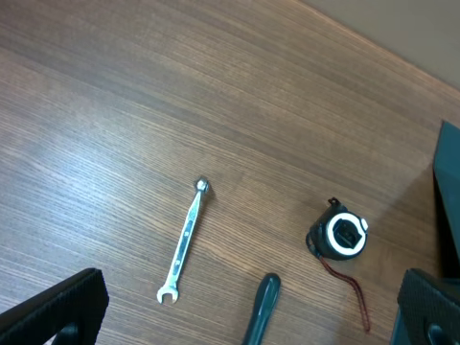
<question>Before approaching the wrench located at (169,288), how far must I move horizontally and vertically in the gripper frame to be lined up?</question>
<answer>In the gripper's frame, pointing the fingers straight at the wrench located at (169,288) calls for a shift of 84 millimeters to the left and 163 millimeters down.</answer>
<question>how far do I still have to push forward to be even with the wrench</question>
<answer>Along the gripper's pointing direction, the wrench lies ahead of the fingertips by 152 millimeters.</answer>
